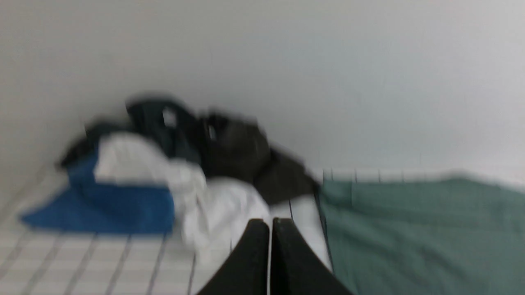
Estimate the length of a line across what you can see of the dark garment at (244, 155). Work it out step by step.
Physical span ≈ 25.3 cm
Edge pixels: (187, 129), (315, 187)
Apparent span = √((315 − 187)² + (187 − 129)²) = 141 px
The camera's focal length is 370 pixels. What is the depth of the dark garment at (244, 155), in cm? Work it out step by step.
Depth = focal length × physical span / apparent span = 370 × 25.3 / 141 = 66.4 cm
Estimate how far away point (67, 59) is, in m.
0.61
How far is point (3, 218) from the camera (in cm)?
57.6
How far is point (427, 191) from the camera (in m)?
0.74
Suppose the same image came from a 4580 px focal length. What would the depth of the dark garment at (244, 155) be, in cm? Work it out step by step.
Depth = focal length × physical span / apparent span = 4580 × 25.3 / 141 = 821.8 cm
